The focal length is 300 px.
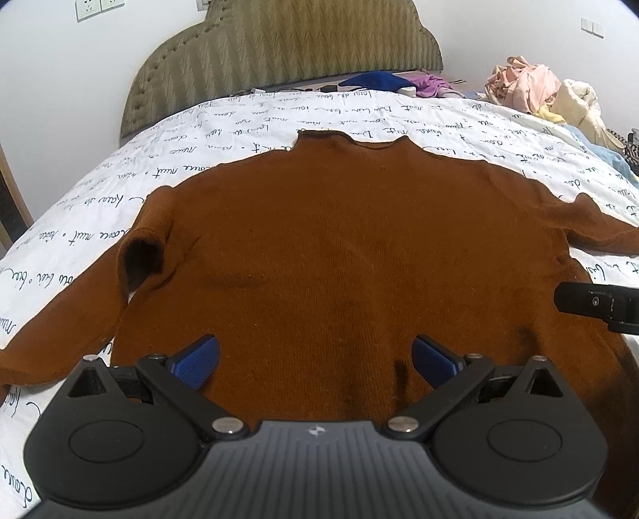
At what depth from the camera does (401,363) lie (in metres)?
0.151

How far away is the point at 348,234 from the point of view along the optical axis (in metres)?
0.227

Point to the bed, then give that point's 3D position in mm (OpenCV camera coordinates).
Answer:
(239, 131), at (-117, -198, 405)

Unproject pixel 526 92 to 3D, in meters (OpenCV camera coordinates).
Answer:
(0.652, -0.534, 0.637)

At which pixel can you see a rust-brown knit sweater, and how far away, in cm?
[339, 247], 21.8 cm

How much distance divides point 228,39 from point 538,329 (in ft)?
3.897

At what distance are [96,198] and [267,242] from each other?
27.6cm

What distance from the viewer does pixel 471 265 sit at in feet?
0.611

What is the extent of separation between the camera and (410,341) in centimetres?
16.0

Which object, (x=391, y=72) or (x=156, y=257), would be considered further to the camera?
(x=391, y=72)

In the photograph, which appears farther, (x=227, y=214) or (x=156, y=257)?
(x=227, y=214)

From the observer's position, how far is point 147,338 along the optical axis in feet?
0.553

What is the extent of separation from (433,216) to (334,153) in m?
0.144

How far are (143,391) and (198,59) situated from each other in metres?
1.107

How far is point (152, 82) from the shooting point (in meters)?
0.749

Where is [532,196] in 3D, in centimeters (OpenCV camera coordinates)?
(20.9, -6.6, 22.8)

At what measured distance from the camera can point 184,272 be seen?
0.212 m

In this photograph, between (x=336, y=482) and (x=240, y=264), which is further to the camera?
(x=240, y=264)

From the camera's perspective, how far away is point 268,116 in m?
0.449
